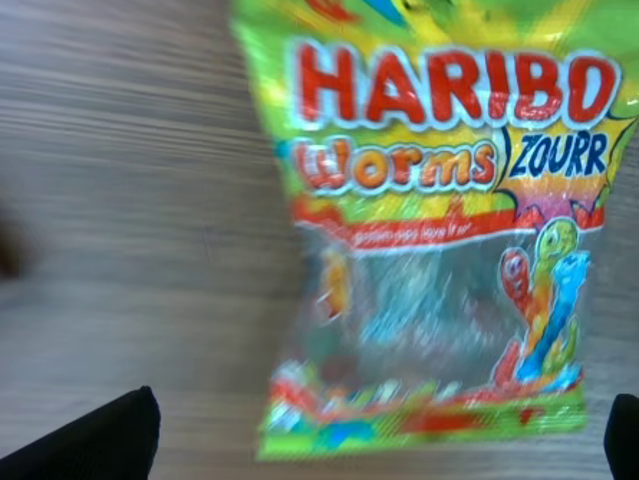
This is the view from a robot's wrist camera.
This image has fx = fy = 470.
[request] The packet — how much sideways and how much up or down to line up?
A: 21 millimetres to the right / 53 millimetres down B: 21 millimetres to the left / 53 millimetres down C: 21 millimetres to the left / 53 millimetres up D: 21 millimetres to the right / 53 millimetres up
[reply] D: 21 millimetres to the right / 53 millimetres up
